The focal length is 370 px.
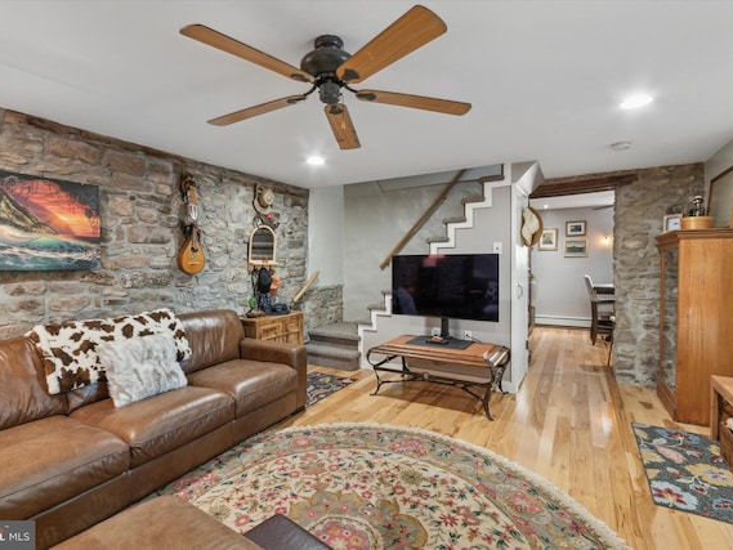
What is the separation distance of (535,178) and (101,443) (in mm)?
4375

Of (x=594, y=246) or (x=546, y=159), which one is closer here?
(x=546, y=159)

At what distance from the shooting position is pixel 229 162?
3.74 m

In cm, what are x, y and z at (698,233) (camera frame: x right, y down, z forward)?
(271, -34, 310)

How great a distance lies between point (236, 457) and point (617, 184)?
4.67 meters

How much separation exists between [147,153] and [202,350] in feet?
5.88

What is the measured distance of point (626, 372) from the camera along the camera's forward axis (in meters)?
4.21

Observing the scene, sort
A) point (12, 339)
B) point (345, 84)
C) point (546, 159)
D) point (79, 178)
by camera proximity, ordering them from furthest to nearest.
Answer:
point (546, 159)
point (79, 178)
point (12, 339)
point (345, 84)

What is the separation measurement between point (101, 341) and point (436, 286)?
113 inches

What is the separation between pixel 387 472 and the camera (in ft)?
7.66

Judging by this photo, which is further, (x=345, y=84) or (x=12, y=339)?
(x=12, y=339)

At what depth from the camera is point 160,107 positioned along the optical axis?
2.41 m

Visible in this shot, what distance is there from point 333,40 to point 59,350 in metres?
2.38

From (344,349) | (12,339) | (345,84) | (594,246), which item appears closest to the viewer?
(345,84)

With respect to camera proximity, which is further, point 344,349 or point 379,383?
point 344,349

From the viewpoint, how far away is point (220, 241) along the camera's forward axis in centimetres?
391

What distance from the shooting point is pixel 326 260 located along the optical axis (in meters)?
5.27

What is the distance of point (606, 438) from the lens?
284 centimetres

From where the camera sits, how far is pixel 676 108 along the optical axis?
8.15 feet

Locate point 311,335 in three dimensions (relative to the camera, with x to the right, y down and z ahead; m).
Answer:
(-0.76, 0.82, 5.02)

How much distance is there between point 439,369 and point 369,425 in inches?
56.3

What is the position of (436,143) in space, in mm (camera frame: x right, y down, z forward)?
(591, -1120, 3185)

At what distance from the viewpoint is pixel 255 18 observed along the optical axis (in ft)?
5.04
